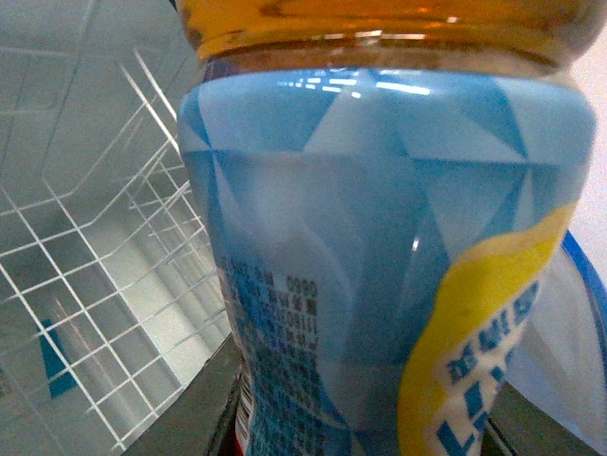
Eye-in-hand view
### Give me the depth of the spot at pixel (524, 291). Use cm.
~6.1 cm

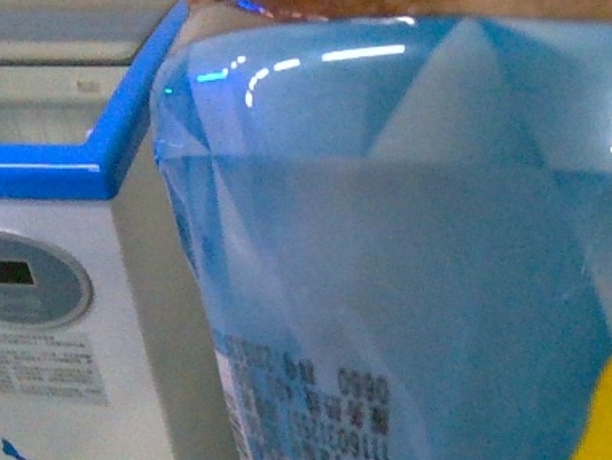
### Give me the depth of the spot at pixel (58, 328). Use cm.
~45.4 cm

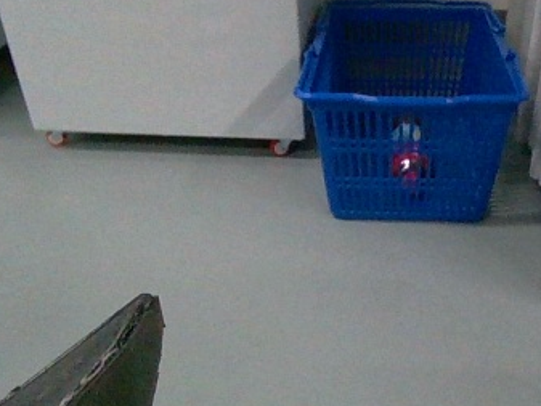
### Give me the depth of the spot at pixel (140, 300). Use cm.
~10.0 cm

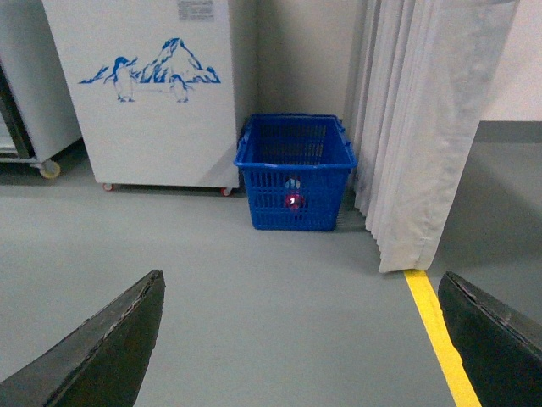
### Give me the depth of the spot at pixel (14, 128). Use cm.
~106.5 cm

